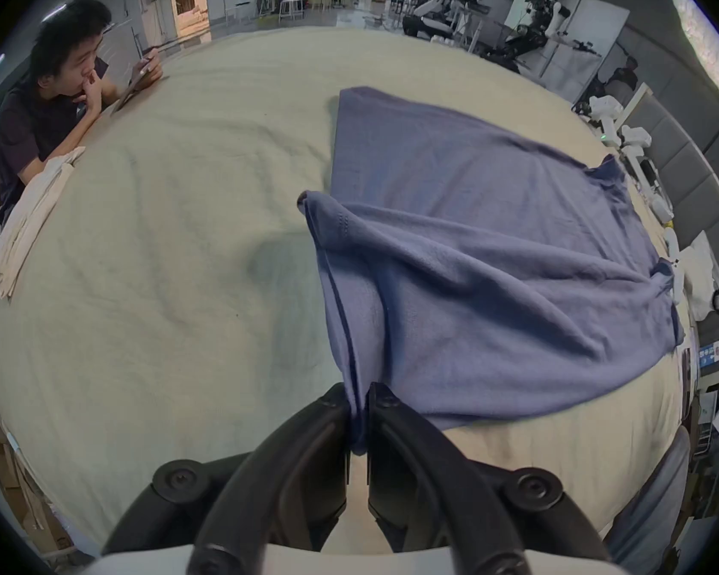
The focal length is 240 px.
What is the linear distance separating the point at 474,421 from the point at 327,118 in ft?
1.002

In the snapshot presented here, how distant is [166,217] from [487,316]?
0.875 ft

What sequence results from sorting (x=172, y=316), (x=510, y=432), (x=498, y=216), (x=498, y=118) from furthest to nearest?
(x=498, y=118), (x=498, y=216), (x=510, y=432), (x=172, y=316)

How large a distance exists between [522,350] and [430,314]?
0.306 ft

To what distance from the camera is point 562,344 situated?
0.171m

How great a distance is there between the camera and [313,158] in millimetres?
184

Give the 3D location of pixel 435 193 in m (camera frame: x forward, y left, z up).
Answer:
(0.188, -0.064, 0.080)

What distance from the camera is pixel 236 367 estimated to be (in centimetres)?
12.2

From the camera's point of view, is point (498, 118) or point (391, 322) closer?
point (391, 322)

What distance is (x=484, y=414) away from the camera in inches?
5.84

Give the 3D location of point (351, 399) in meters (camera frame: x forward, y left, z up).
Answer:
(0.091, 0.003, -0.045)

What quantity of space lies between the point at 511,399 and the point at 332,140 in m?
0.270

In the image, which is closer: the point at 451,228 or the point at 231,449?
the point at 231,449

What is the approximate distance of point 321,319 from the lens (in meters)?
0.137

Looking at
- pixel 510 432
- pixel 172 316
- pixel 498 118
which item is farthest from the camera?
pixel 498 118

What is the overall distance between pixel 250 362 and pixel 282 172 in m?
0.144

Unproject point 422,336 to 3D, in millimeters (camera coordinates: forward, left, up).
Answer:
(153, -41, -32)

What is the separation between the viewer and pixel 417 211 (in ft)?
0.584

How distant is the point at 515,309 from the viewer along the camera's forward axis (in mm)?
166

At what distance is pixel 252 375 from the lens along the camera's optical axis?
122 millimetres

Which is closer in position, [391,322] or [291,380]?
[291,380]

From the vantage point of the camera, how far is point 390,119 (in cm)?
21.9

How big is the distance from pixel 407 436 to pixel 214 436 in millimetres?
112
